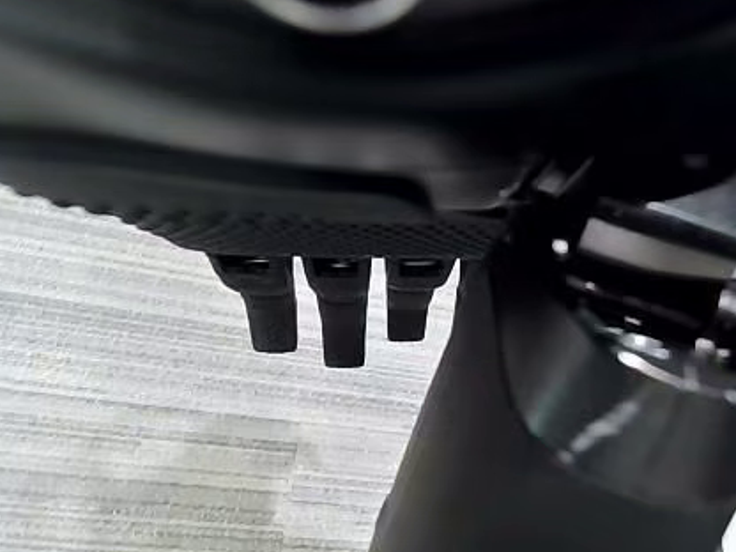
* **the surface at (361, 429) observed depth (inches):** 24.0
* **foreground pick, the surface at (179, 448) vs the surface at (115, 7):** surface at (115, 7)
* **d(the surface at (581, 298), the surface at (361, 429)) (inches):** 22.4
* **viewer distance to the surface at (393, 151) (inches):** 2.5
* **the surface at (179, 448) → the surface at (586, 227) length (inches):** 22.9
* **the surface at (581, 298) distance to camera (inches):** 2.7
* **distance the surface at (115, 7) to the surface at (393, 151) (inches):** 1.1
